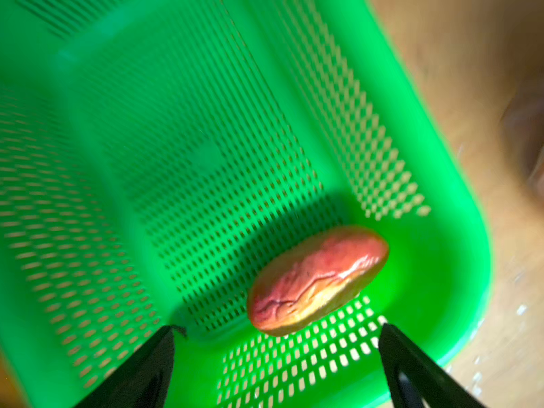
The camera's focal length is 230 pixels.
[request] Estimate how far from the lens the point at (67, 210) is. [centimetres] A rough figure will do. Answer in JSON.
[reply] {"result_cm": 19}
[request] How far away does the point at (351, 201) sit from the point where this was shot? [centimetres] A rough figure will do. Answer in JSON.
[reply] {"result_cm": 20}
[request] Point to a mango, then give the depth in centimetres. Answer in JSON.
[reply] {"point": [316, 279], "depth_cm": 17}
[request] Find the green basket. Give the pixel, then the depth in centimetres. Answer in JSON.
[reply] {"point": [450, 247], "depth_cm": 12}
